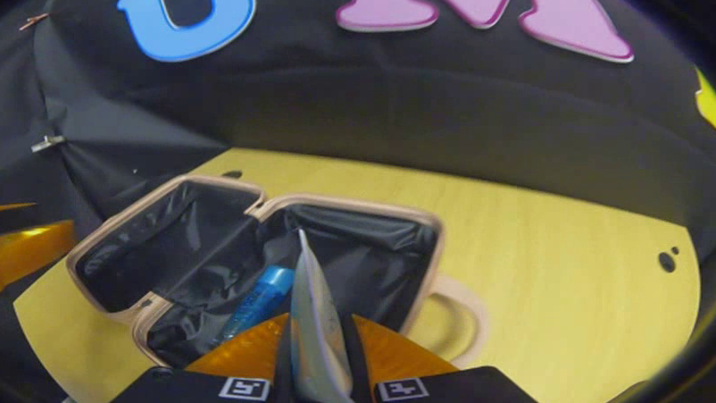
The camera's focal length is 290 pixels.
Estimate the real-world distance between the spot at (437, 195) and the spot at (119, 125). 29 inches.
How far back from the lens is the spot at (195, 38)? 14 inches.
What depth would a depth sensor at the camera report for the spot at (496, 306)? 11 inches.
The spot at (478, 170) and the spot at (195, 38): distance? 22 inches.
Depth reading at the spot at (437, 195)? 17 inches.
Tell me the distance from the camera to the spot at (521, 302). 11 inches.
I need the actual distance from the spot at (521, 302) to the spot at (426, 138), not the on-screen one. 12 inches.
